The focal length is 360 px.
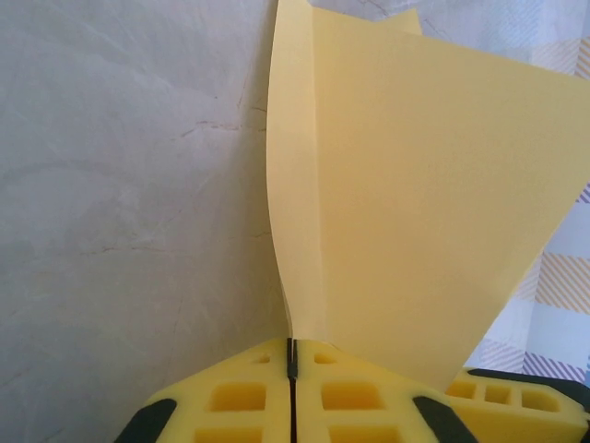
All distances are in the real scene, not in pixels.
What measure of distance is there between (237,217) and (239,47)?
4.0 cm

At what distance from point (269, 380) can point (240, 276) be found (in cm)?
3.1

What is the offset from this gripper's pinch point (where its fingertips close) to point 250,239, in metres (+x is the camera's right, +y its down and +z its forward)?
(-0.011, -0.031, 0.001)

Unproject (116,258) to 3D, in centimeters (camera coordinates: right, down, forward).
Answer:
(-3.3, 0.7, 6.9)

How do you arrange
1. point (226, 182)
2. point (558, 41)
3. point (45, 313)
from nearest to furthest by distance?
1. point (45, 313)
2. point (226, 182)
3. point (558, 41)

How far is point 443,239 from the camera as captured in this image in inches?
4.00

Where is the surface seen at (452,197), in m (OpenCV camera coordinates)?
(0.045, -0.007, 0.100)

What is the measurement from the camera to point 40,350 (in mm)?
61

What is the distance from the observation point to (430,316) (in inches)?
4.16

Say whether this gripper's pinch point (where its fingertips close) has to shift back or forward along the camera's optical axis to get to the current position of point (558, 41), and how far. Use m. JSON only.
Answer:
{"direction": "forward", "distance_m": 0.293}

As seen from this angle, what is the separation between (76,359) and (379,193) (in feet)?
0.265

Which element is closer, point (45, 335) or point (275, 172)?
point (45, 335)

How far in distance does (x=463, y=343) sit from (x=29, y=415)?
0.353 feet

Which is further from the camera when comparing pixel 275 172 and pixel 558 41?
pixel 558 41

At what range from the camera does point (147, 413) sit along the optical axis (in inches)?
2.32

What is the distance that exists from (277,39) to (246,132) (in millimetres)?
25

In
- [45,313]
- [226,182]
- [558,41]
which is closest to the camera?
[45,313]

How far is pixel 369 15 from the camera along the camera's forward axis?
0.390 ft

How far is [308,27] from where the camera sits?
97 mm

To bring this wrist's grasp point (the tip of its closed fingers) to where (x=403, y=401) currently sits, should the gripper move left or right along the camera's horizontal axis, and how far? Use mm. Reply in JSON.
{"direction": "right", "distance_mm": 19}

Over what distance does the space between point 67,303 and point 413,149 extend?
8.8 cm

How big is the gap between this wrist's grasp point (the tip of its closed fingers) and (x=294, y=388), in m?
0.027

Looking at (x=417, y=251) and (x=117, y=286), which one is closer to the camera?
(x=117, y=286)

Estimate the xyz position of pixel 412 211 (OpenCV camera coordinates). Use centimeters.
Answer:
(3.4, -0.3, 10.1)

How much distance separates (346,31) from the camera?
0.097 meters

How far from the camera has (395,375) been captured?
0.070m

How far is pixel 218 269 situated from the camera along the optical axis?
88 mm
